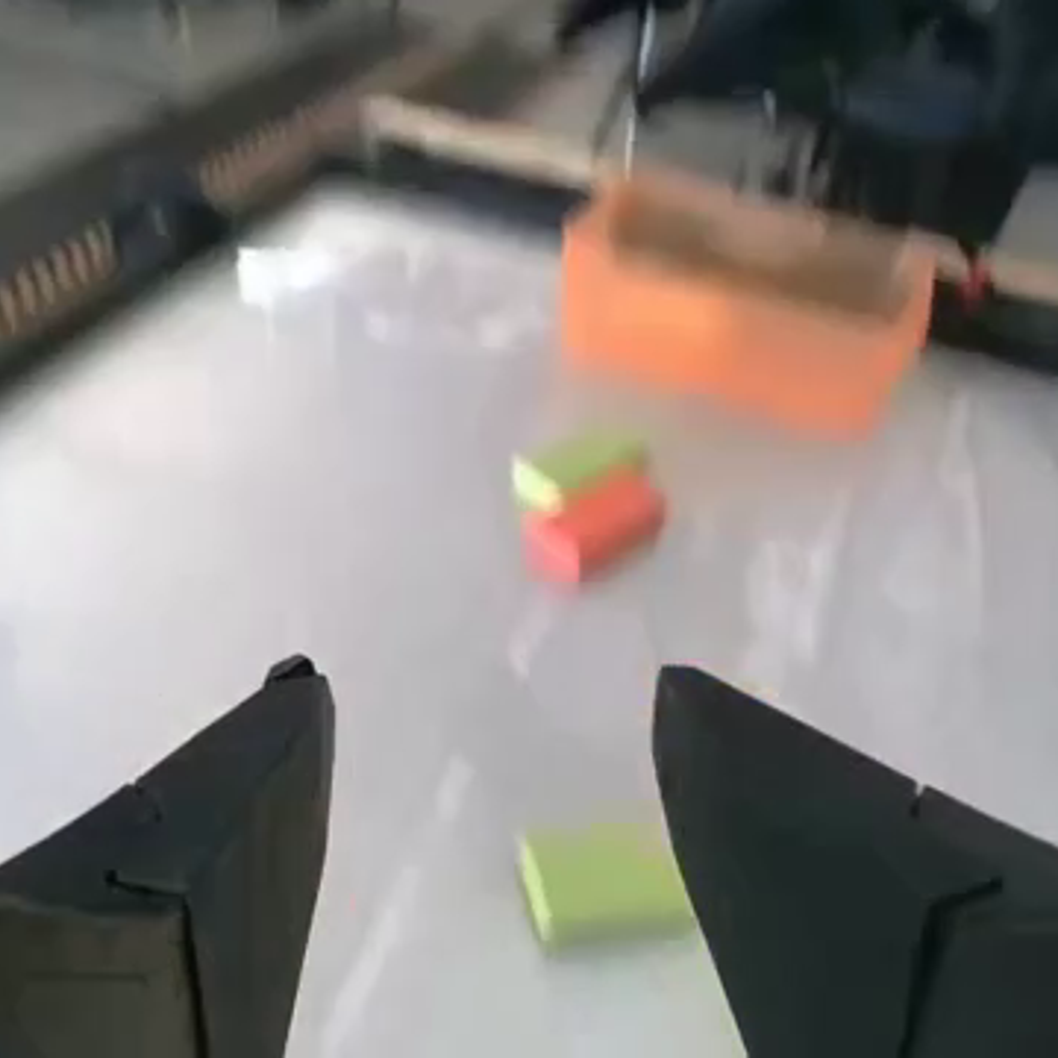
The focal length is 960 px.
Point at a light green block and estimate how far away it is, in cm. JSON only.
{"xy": [603, 880], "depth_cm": 28.4}
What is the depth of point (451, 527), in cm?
41.5
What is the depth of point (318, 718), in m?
0.093
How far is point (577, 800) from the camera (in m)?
0.317
